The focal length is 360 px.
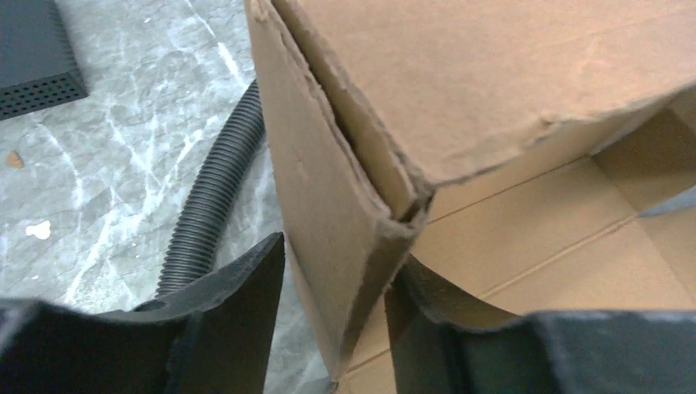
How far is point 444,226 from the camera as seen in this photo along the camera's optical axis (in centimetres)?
23.4

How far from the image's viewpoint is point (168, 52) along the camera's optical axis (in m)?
0.26

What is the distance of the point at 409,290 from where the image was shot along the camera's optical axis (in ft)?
0.29

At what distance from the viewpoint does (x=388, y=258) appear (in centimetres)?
6.9

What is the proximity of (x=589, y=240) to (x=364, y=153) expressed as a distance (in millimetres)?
247

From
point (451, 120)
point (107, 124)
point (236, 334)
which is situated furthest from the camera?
point (107, 124)

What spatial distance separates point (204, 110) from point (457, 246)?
196 millimetres

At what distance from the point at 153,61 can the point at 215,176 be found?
0.378 feet

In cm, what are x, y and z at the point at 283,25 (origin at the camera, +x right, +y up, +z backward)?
(-1.3, 3.6, -7.2)

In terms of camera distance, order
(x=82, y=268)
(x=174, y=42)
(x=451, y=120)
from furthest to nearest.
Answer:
(x=174, y=42) > (x=82, y=268) > (x=451, y=120)

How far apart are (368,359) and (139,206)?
16.6 centimetres

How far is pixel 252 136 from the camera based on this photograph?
8.89 inches

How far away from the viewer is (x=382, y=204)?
0.06 m

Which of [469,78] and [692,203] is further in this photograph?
[692,203]

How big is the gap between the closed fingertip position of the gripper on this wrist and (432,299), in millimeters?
73

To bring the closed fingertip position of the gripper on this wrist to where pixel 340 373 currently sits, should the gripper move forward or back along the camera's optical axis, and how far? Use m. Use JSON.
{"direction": "forward", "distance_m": 0.032}

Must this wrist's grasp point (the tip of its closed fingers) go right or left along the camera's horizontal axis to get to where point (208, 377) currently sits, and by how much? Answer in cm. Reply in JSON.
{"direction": "left", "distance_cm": 2.1}

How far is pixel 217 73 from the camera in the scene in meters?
0.26

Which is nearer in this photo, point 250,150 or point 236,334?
point 236,334

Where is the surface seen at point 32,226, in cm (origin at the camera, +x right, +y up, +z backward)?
(-18.2, -1.6, -20.3)

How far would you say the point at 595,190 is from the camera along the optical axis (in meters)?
0.26

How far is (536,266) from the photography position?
0.760 feet

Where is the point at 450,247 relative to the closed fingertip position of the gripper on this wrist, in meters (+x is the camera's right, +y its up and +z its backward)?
(0.073, -0.014, -0.080)

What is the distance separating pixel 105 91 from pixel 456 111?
10.31 inches

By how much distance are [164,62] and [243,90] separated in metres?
0.06

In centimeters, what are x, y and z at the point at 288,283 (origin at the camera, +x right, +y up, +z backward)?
(-3.6, -5.1, -21.6)
